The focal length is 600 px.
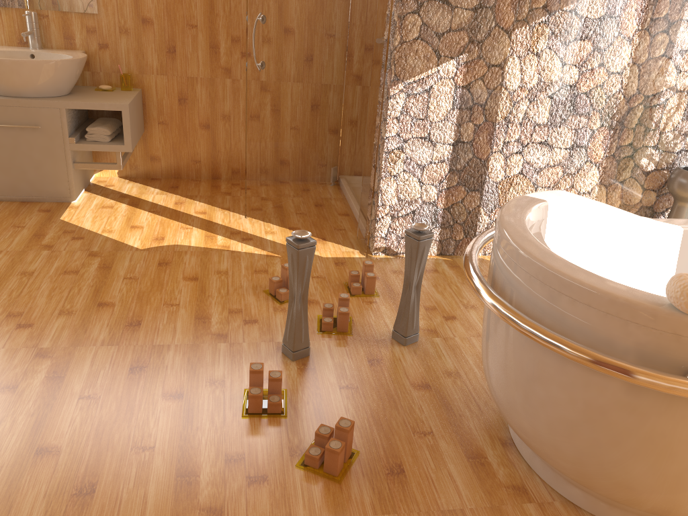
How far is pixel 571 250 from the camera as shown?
76.6 inches

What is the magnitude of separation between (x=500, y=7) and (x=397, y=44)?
476mm

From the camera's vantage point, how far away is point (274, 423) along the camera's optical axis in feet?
6.03

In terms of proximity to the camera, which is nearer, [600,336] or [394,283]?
[600,336]

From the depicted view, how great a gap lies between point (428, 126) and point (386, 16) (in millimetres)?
520

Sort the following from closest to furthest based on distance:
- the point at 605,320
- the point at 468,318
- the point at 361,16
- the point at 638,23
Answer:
the point at 605,320
the point at 468,318
the point at 638,23
the point at 361,16

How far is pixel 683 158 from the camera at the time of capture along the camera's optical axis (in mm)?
3064

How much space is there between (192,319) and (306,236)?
26.2 inches

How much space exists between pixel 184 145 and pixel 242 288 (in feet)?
5.32

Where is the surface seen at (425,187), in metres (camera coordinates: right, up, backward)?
(0.40, 0.34, -2.90)

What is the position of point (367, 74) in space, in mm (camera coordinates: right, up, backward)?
(150, 1190, -3857)

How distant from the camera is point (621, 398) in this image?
132 cm

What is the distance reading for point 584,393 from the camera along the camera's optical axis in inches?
54.2

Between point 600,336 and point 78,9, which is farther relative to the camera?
point 78,9

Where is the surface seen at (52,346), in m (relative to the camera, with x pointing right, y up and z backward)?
(-1.04, -0.31, -2.12)

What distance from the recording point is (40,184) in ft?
10.9

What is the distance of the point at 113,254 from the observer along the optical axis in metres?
2.83

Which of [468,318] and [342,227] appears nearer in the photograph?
[468,318]

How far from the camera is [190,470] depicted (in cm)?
164

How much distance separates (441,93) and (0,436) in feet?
7.07

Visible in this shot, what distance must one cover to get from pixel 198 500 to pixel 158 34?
9.54 feet

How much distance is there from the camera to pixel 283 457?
1.71 m

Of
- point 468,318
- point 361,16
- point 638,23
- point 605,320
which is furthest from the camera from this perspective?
point 361,16
